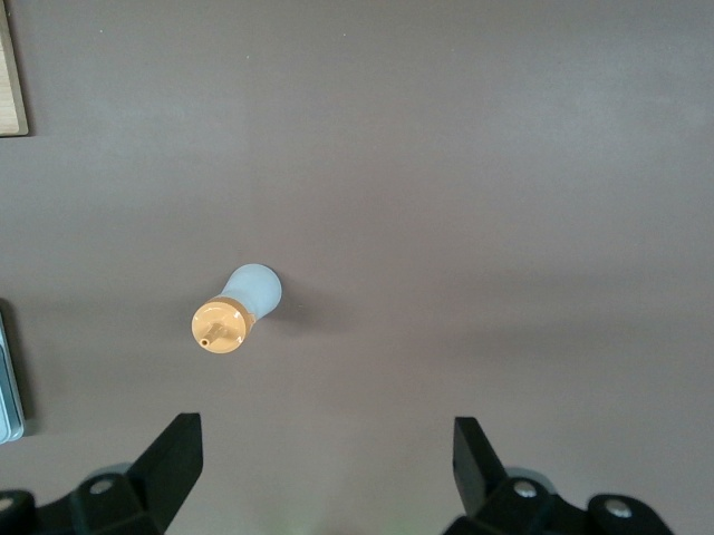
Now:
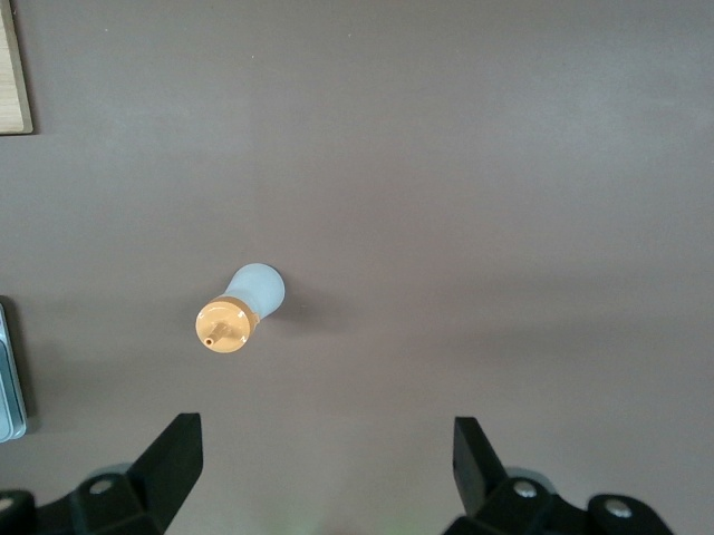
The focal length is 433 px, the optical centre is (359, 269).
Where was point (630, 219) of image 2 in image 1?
[627, 217]
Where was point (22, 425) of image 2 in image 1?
[20, 427]
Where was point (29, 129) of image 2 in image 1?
[25, 131]
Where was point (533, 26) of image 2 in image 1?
[528, 24]
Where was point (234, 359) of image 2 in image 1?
[231, 359]
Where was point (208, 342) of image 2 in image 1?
[203, 343]
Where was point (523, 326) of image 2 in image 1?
[520, 324]
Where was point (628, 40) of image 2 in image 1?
[623, 38]
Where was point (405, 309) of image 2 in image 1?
[402, 308]
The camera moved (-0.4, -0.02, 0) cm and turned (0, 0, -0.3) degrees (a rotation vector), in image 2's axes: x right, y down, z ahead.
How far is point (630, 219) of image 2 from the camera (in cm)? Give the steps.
Match in image 1: (627, 217)
Lens distortion: small
Corrected for the turn = (627, 217) rotated by (0, 0, 0.3) degrees = (627, 218)
Parallax in x = 627 - 630 = -3 px, too small to triangulate
Depth: about 55.3 cm
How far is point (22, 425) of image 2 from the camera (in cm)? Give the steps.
Match in image 1: (20, 427)
Lens distortion: small
Corrected for the turn = (20, 427) rotated by (0, 0, 0.3) degrees = (19, 425)
Parallax in x = 19 - 22 = -3 px, too small to triangulate
Depth: about 58.7 cm
